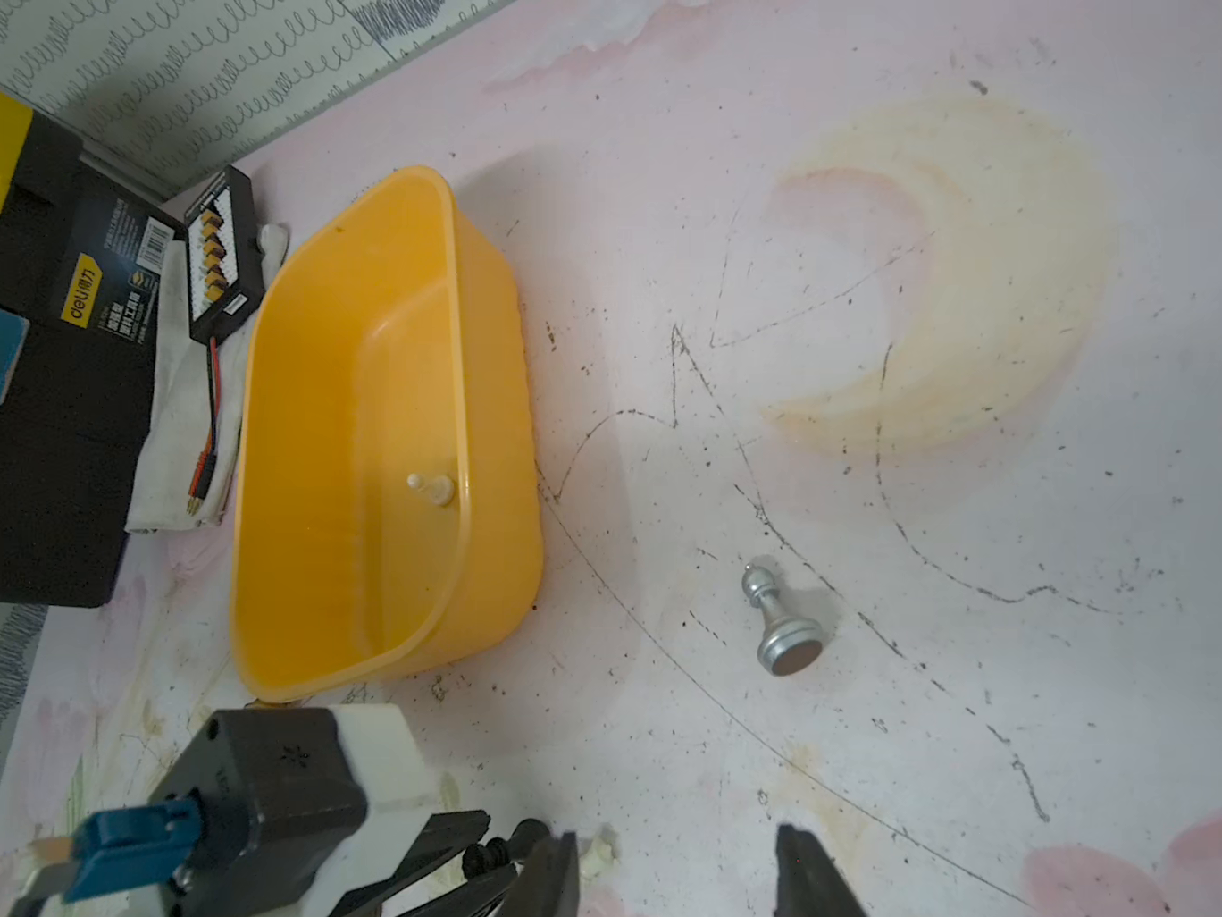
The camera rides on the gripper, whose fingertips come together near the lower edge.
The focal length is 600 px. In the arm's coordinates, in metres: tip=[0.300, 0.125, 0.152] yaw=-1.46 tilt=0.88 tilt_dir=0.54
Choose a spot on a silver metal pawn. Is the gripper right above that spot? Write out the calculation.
Silver metal pawn: pixel (791, 645)
Going straight down, the gripper lands at: (846, 794)
Offset right in the picture ≈ -0.010 m
Offset up in the picture ≈ 0.046 m
Picture right, in the arm's axes = (cos(yaw), sin(yaw)) = (cos(-1.46), sin(-1.46)) = (0.111, -0.994)
Picture up, in the arm's axes = (-sin(yaw), cos(yaw)) = (0.994, 0.111)
Move = offset right × picture right + offset up × picture up = -0.010 × (0.111, -0.994) + 0.046 × (0.994, 0.111) = (0.045, 0.015) m
New position = tip + move = (0.300, 0.125) + (0.045, 0.015) = (0.345, 0.140) m
Distance to move = √(0.045² + 0.015²) = 0.047 m
Lined up (within 0.02 m)? 0.047 ≥ 0.02, so no
